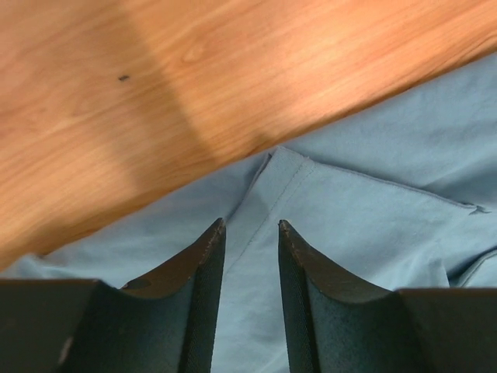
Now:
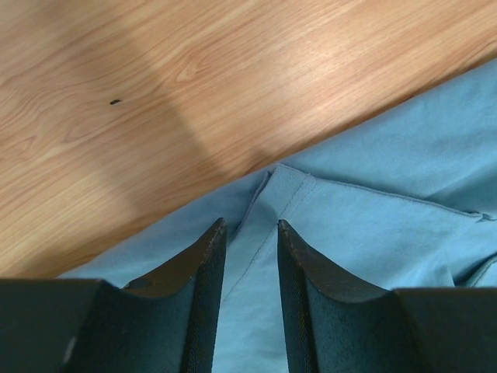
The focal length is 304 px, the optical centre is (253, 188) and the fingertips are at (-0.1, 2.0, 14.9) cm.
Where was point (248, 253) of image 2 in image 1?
[246, 234]
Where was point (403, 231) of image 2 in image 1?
[398, 220]
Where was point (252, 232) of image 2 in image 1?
[251, 213]
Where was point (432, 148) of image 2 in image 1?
[428, 137]
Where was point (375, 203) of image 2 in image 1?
[371, 189]
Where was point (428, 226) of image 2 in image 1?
[423, 215]
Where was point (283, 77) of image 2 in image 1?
[287, 62]
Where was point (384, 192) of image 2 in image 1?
[380, 179]
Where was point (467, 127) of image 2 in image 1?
[463, 119]
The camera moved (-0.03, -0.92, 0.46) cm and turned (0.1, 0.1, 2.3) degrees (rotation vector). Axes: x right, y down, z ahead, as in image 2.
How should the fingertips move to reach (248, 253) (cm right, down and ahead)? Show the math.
In image 1: (246, 234)
Lens distortion: small
With the camera's turn undone = (246, 234) rotated by (-0.1, -0.1, -2.3) degrees = (247, 235)
Disparity in y = 235 - 253 = -18 px
Pixels from centre = 235 - 188 = 47 px
Depth = (focal length * move down - pixels from centre * move ahead) / disparity = (304 * (-0.92) - 47 * 0.46) / (-18) = (-279.68 - 21.62) / (-18) = -301.3 / (-18) = 16.7 cm
Right of the camera = (x - centre x) * depth / focal length = (248 - 253) * 16.7 / 304 = -0.3 cm
Down from the camera = (y - centre y) * depth / focal length = (253 - 188) * 16.7 / 304 = 3.6 cm
From the fingertips = (right, down, depth) - fingertips = (-0.3, 3.6, 16.7) - (-0.1, 2.0, 14.9) = (-0.2, 1.6, 1.8) cm
Between the fingers? no
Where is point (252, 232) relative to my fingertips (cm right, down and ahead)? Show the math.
In image 1: (251, 213)
Lens distortion: small
With the camera's turn undone = (251, 213) rotated by (-0.1, -0.1, -2.3) degrees = (251, 214)
Disparity in y = 214 - 232 = -18 px
Pixels from centre = 214 - 188 = 26 px
Depth = (focal length * move down - pixels from centre * move ahead) / disparity = (304 * (-0.92) - 26 * 0.46) / (-18) = (-279.68 - 11.96) / (-18) = -291.64 / (-18) = 16.2 cm
Right of the camera = (x - centre x) * depth / focal length = (252 - 253) * 16.2 / 304 = -0.1 cm
Down from the camera = (y - centre y) * depth / focal length = (232 - 188) * 16.2 / 304 = 2.3 cm
From the fingertips = (right, down, depth) - fingertips = (-0.1, 2.3, 16.2) - (-0.1, 2.0, 14.9) = (0.0, 0.3, 1.3) cm
Between the fingers? maybe
